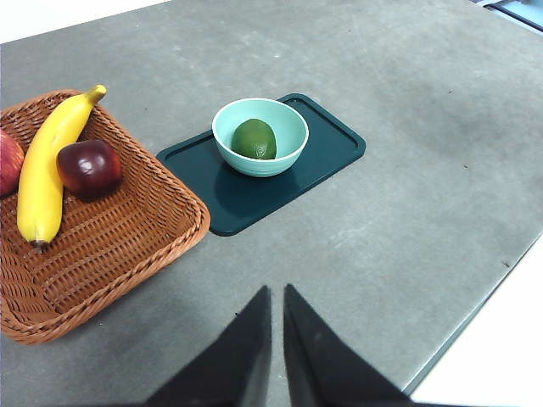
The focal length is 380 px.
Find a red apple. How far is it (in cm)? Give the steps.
Pixel: (87, 164)
Opposite edges: (81, 141), (99, 197)
Size in pixels = √((99 − 81)² + (197 − 141)²) = 59 px
Physical size ≈ 6.3 cm
Depth = focal length × physical size ÷ size in pixels = 380 × 6.3 ÷ 59 = 40.6 cm
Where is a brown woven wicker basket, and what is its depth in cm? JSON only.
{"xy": [115, 239], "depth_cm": 42.3}
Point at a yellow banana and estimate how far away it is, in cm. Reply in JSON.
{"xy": [40, 184], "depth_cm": 40.7}
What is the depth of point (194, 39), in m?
0.713
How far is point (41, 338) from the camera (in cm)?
30.3
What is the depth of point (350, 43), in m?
0.750
